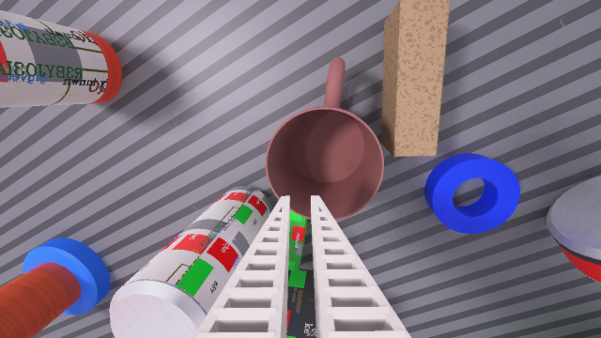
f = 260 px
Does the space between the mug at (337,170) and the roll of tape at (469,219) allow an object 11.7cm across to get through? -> No.
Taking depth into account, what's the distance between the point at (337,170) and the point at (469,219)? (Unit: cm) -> 10.9
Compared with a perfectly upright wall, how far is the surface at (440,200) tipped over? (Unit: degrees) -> 90
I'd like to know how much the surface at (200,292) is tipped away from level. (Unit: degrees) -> 90
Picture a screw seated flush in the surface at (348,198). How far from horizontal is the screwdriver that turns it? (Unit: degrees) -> 3
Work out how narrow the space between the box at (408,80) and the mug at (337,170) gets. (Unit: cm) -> 0.9
